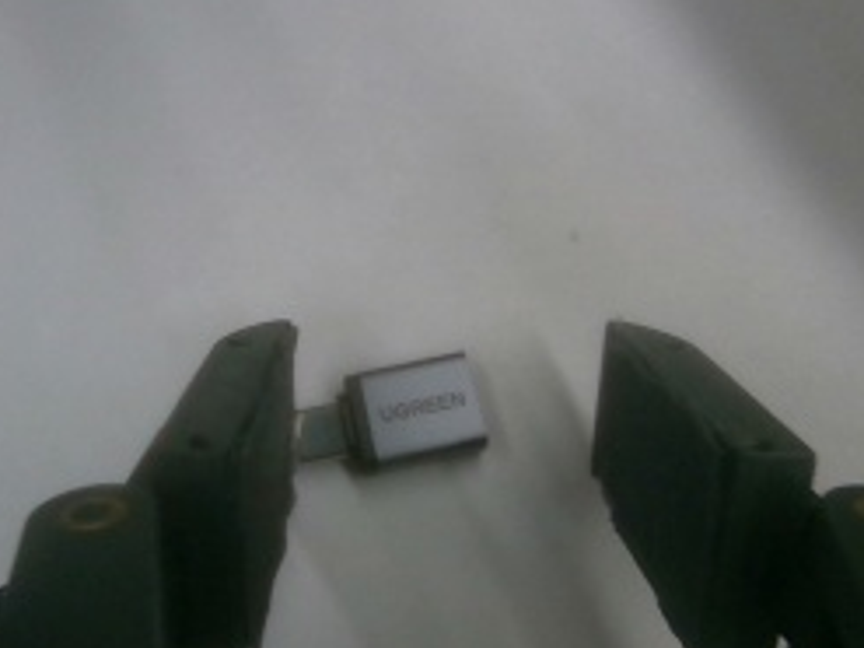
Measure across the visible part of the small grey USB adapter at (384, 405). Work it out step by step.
Physical size ≈ 1.3 cm
Edges: (378, 372), (396, 461)
Apparent size = √((396 - 378)² + (461 - 372)²) = 91 px
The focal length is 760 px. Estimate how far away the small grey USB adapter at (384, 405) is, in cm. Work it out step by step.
Depth = focal length · physical size / apparent size = 760 · 1.3 / 91 = 10.9 cm
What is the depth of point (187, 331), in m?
0.120
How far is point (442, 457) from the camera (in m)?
0.115
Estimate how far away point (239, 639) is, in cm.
6.9
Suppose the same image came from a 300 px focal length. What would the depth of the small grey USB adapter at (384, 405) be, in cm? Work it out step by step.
Depth = focal length · physical size / apparent size = 300 · 1.3 / 91 = 4.3 cm
